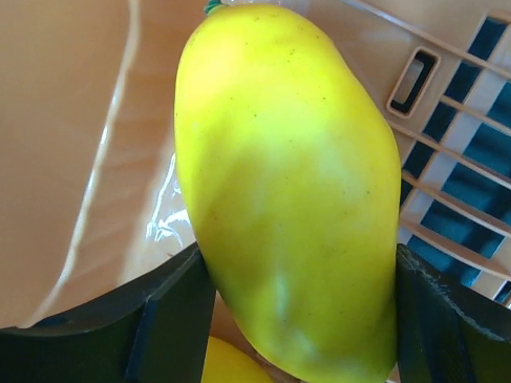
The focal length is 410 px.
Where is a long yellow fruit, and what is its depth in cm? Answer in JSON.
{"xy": [288, 182], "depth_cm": 10.3}
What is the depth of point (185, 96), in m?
0.111
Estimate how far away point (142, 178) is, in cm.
17.4
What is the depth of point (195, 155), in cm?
11.2
